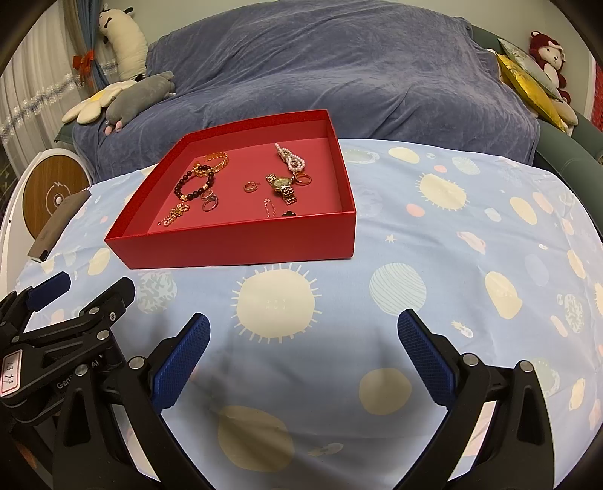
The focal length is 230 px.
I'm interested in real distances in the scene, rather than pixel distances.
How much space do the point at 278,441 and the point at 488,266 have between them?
21.9 centimetres

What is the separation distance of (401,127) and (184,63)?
127.3 centimetres

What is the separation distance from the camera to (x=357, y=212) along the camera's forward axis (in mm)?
223

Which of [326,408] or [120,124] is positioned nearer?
[326,408]

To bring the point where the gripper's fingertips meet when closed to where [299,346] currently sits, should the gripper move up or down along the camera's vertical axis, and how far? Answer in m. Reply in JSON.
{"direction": "down", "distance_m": 0.032}

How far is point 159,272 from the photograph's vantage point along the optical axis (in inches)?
7.81

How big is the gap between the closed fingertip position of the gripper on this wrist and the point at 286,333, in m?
0.038

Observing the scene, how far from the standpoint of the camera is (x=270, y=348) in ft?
0.484

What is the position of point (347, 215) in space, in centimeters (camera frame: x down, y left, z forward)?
(-1.9, -3.0, 15.0)

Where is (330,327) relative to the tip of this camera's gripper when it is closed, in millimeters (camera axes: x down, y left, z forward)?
(21, -19, 25)

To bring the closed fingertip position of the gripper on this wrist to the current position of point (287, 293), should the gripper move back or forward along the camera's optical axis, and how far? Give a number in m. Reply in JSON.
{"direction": "forward", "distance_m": 0.046}

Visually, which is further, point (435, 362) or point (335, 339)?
point (335, 339)

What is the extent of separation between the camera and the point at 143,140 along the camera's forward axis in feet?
2.390

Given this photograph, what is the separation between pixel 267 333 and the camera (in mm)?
155

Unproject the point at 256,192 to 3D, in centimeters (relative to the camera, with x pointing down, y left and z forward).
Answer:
(-6.1, 5.3, 26.3)

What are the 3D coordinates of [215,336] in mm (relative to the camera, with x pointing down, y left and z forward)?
(69, 65, 155)

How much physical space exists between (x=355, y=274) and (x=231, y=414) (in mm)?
140

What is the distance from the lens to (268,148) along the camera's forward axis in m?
0.333

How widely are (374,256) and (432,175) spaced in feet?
0.532

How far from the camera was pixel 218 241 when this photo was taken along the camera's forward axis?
0.560 feet

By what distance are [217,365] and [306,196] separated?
0.604 feet

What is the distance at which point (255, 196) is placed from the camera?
0.258 metres

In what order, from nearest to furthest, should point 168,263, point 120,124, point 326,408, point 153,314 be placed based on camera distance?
point 326,408
point 153,314
point 168,263
point 120,124

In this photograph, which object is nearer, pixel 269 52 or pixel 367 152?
pixel 367 152

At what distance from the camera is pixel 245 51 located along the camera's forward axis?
2.659 feet

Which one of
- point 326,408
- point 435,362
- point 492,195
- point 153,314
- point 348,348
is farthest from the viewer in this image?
point 492,195

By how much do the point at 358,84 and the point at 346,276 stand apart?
72.5 cm
